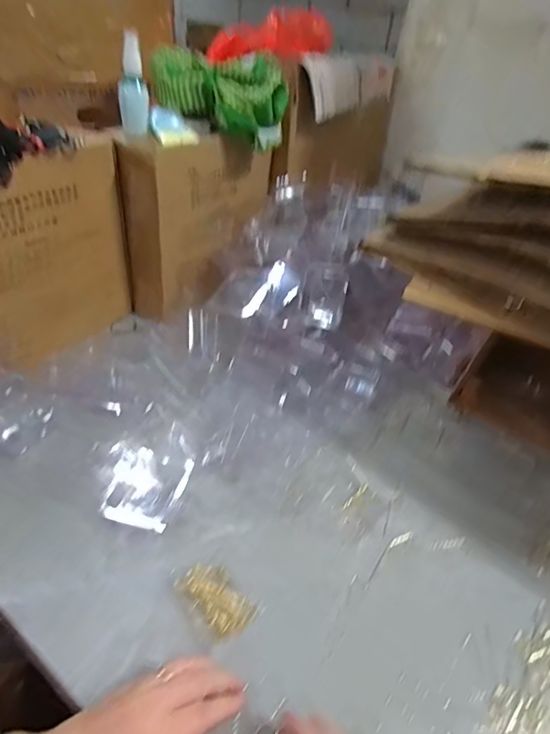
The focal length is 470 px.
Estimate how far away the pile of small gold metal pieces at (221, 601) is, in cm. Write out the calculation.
Edges: (187, 570), (243, 630)
Physical size ≈ 7.4 cm
Size in the image = √((243 - 187)² + (630 - 570)²) = 82 px
Distance from the camera = focal length · physical size / size in the image = 470 · 7.4 / 82 = 42.4 cm
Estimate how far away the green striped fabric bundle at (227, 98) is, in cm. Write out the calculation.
Edges: (153, 95), (288, 95)
Physical size ≈ 20.6 cm
Size in the image = 288 - 153 = 135 px
Distance from the camera = focal length · physical size / size in the image = 470 · 20.6 / 135 = 71.7 cm
